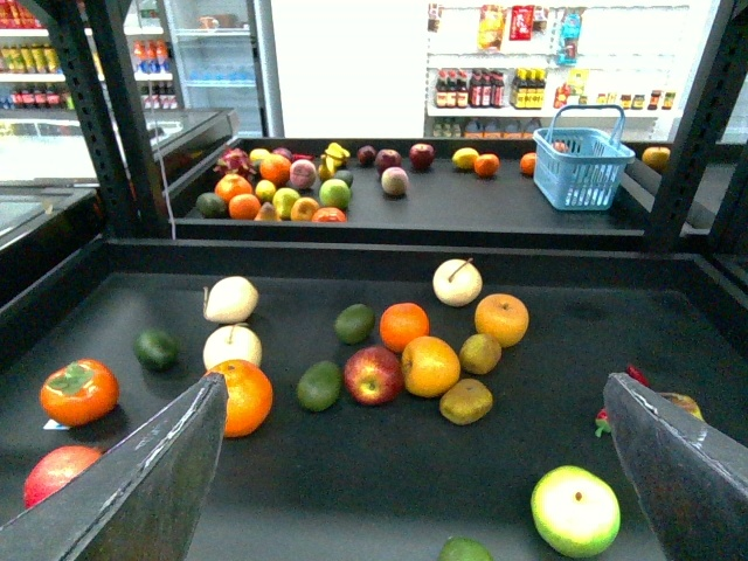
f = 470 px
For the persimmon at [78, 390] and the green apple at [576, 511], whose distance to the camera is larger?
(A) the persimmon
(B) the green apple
A
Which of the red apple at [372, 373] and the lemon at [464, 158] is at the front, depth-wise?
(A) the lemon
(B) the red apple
B
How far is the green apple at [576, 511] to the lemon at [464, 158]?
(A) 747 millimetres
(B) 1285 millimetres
B
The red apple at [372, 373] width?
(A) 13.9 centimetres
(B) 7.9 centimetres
B
